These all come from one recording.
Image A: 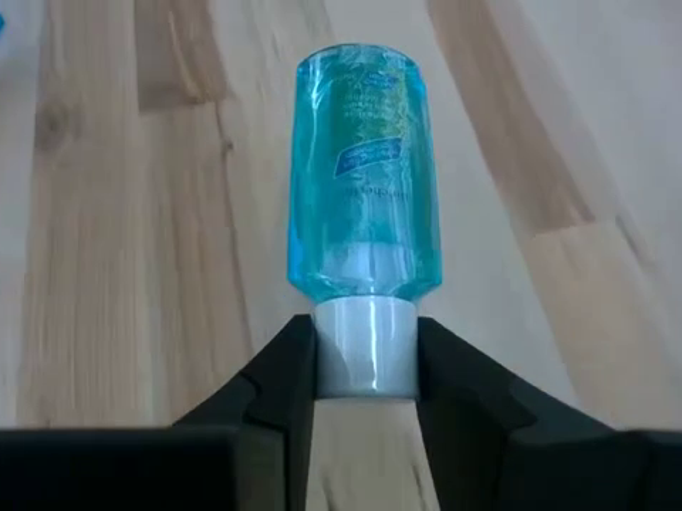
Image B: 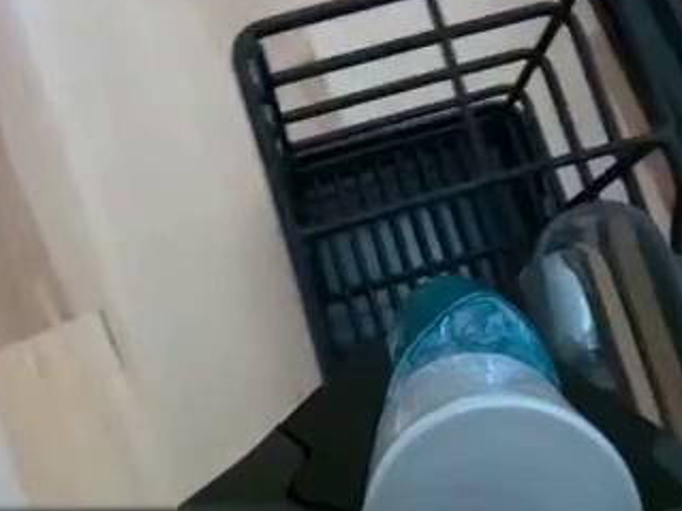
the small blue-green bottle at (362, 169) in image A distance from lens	10.5 cm
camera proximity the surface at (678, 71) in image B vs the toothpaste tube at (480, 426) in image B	the toothpaste tube at (480, 426) in image B
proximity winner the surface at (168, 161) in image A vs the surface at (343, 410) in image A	the surface at (343, 410) in image A
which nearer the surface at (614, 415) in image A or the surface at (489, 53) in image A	the surface at (614, 415) in image A
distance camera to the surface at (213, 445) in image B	19.1 cm
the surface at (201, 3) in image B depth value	20.5 cm
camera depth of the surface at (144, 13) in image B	20.6 cm
